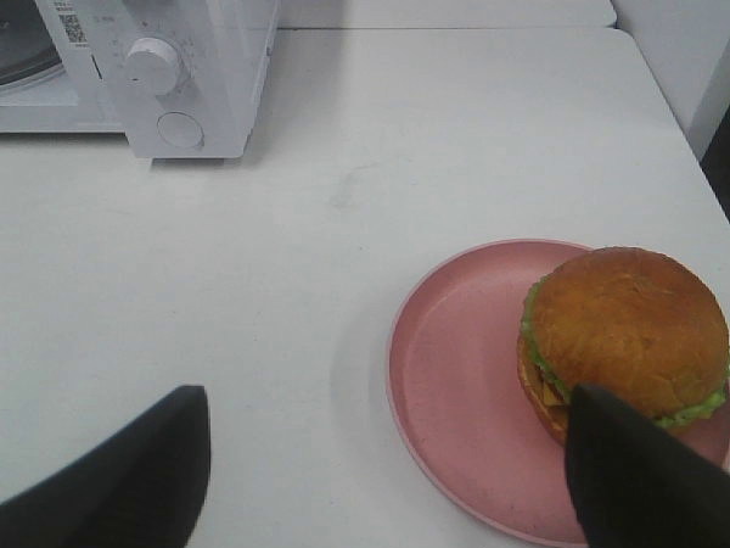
left/right shift for the burger: right 117 mm
jaw alignment to the pink plate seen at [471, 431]: right 53 mm / down 148 mm
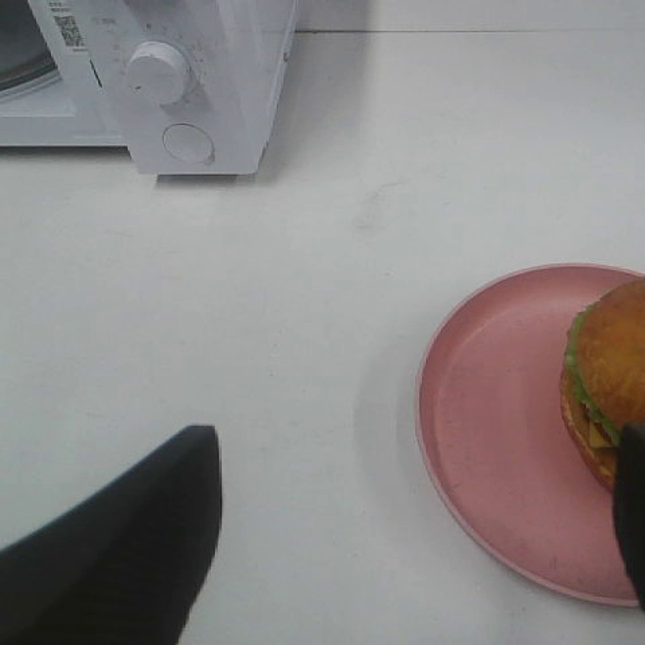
left/right shift for the microwave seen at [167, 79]: left 155 mm
jaw alignment to the pink plate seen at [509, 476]: right 53 mm / down 148 mm
